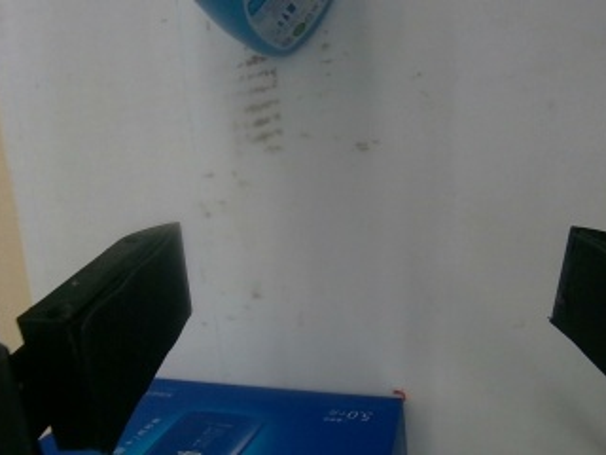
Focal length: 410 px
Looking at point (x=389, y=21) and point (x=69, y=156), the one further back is point (x=69, y=156).
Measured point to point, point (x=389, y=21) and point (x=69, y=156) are 29cm apart.
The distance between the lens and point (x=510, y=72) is 25cm.
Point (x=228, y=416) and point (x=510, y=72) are 31cm apart.
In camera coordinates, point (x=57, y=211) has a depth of 39cm.
